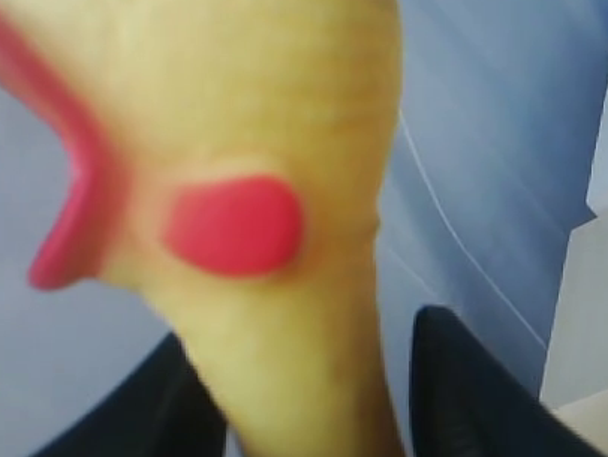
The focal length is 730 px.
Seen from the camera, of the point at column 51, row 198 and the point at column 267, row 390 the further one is the point at column 51, row 198.
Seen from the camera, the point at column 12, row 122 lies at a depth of 54.3 centimetres.
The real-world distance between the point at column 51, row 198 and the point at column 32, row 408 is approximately 14.8 centimetres.
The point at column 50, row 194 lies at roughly 54.0 centimetres from the camera.
